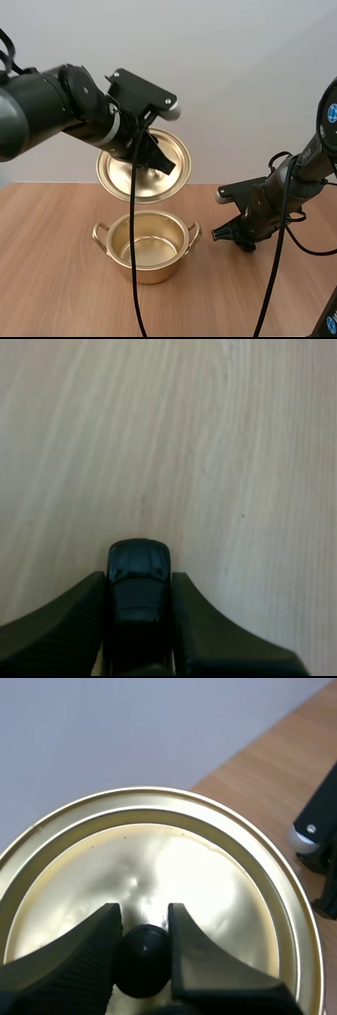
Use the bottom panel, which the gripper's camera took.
Point 14,731 sits 268 mm from the camera.
Point 157,765 sits 402 mm from the camera.
Point 15,764 sits 286 mm from the camera.
Point 94,776 sits 352 mm from the camera.
